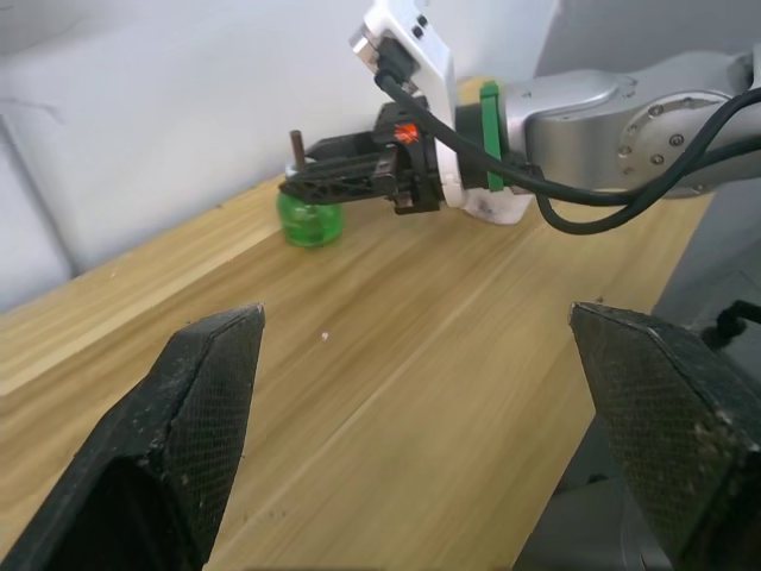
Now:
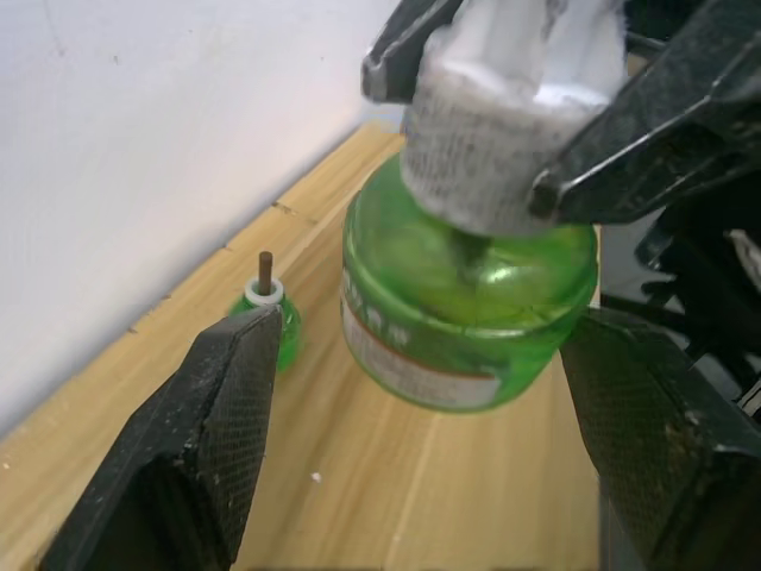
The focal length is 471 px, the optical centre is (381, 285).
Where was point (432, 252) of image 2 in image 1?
moved
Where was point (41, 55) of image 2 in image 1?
out of view
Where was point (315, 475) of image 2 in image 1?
[325, 334]
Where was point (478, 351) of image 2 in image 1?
moved
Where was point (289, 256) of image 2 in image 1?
hidden
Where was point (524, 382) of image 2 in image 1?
moved
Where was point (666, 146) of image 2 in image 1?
on the gripper
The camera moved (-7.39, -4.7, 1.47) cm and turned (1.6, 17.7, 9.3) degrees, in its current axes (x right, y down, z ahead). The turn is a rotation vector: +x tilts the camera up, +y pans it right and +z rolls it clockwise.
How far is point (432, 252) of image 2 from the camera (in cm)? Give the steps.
Same point in image 1: it moved, so can't triangulate
Estimated depth: about 6.8 cm
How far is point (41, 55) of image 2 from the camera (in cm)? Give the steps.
Same point in image 1: out of view, so can't triangulate
Estimated depth: about 22.0 cm
